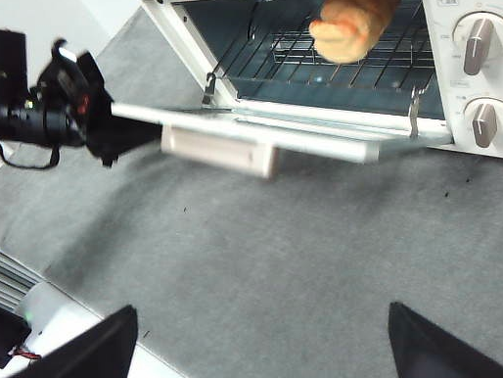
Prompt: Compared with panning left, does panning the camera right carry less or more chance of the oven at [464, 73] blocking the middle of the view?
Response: More.

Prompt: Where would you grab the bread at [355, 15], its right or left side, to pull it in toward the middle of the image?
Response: Left.

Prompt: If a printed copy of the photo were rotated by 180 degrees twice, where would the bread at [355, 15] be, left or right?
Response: Right.

